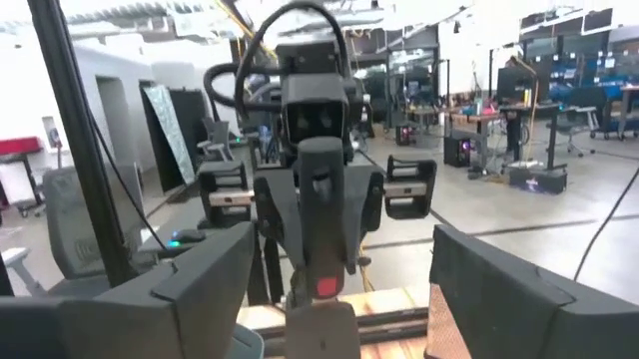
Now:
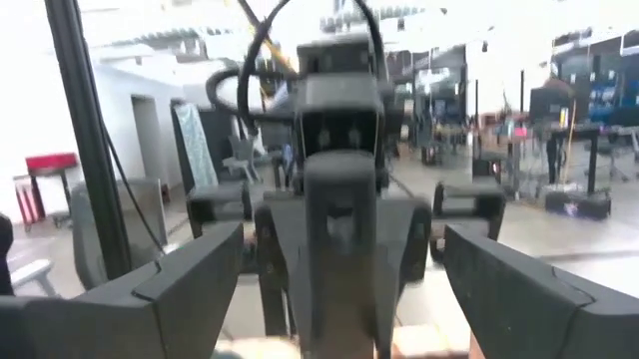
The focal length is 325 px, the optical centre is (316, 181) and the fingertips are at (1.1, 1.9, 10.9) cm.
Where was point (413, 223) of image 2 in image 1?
[371, 183]
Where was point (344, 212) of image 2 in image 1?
[323, 177]
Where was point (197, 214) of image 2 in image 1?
[205, 185]
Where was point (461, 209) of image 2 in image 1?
[407, 175]
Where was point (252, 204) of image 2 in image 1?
[247, 176]
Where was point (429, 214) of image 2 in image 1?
[382, 177]
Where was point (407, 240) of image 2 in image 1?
[367, 196]
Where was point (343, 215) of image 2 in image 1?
[322, 178]
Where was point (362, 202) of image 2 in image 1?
[335, 169]
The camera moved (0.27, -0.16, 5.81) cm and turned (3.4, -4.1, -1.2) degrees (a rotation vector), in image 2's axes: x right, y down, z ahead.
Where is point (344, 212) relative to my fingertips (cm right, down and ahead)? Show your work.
Match in image 1: (323, 177)
Lens distortion: small, but there's too little parallax to triangulate reliably
Depth by eye ≈ 11.0 cm
Right of the camera = (x - centre x) · depth / focal length = (344 - 316) · 11.0 / 325 = 0.9 cm
Down from the camera = (y - centre y) · depth / focal length = (212 - 181) · 11.0 / 325 = 1.0 cm
From the fingertips = (right, down, depth) - fingertips = (0.9, 1.0, 11.0) - (1.1, 1.9, 10.9) = (-0.2, -0.9, 0.1) cm
Between the fingers? yes
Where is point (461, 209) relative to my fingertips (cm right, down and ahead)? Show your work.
Match in image 1: (407, 175)
Lens distortion: small, but there's too little parallax to triangulate reliably
Depth by eye ≈ 19.4 cm
Right of the camera = (x - centre x) · depth / focal length = (461 - 316) · 19.4 / 325 = 8.7 cm
Down from the camera = (y - centre y) · depth / focal length = (209 - 181) · 19.4 / 325 = 1.7 cm
From the fingertips = (right, down, depth) - fingertips = (8.7, 1.7, 19.4) - (1.1, 1.9, 10.9) = (7.6, -0.2, 8.5) cm
Between the fingers? no
